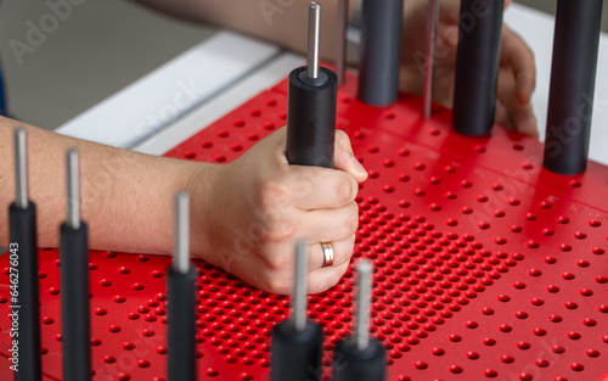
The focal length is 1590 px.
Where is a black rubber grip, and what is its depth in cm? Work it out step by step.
Pixel: (311, 119)
Endpoints: (305, 67), (310, 164)
Apparent size = sqrt((310 - 305)^2 + (164 - 67)^2) = 97 px
Physical size: about 6.6 cm
Distance from the camera = focal length * physical size / apparent size = 1590 * 6.6 / 97 = 108.2 cm
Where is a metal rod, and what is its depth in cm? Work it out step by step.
Pixel: (299, 287)
Endpoints: (298, 330), (300, 241)
Apparent size = sqrt((300 - 298)^2 + (330 - 241)^2) = 89 px
Physical size: about 4.8 cm
Distance from the camera = focal length * physical size / apparent size = 1590 * 4.8 / 89 = 85.8 cm
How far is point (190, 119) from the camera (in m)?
1.384
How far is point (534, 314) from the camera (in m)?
1.130
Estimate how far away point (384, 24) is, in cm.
135.9
